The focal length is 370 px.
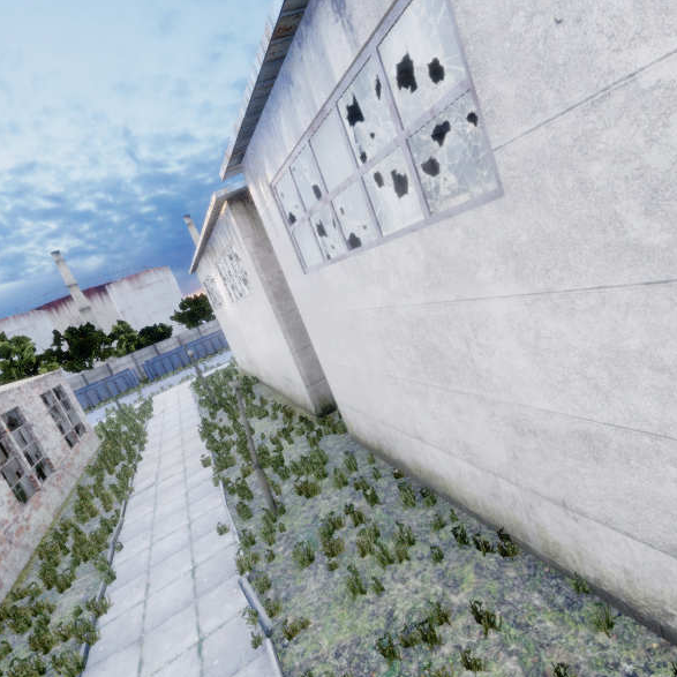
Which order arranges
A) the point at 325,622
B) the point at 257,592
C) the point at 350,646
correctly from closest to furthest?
the point at 350,646 < the point at 325,622 < the point at 257,592

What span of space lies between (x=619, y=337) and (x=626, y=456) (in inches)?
48.0

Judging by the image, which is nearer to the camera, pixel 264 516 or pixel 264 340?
pixel 264 516

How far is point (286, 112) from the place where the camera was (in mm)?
6145

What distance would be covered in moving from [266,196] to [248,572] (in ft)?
25.8

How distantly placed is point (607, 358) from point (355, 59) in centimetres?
419

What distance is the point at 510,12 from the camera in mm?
2780

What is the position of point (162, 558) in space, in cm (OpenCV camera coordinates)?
(-419, 522, 862)

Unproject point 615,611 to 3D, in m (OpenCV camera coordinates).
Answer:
(3.22, 3.20, 4.40)

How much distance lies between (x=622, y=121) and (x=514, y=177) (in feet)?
2.78

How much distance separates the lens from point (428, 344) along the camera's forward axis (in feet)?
17.9

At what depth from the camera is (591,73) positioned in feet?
8.30

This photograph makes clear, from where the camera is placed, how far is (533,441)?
4.44m

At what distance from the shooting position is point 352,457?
9.27 meters

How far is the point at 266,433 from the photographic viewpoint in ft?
45.1

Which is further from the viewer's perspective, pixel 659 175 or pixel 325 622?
pixel 325 622

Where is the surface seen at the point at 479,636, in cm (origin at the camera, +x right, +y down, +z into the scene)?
(175, 372, 466)

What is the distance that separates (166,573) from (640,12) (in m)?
10.7

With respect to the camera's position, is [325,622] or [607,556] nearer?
[607,556]

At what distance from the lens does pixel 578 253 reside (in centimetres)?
309

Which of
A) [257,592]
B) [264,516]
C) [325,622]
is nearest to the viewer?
[325,622]

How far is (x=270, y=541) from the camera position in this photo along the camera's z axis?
766 centimetres

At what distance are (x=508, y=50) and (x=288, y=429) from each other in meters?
11.8
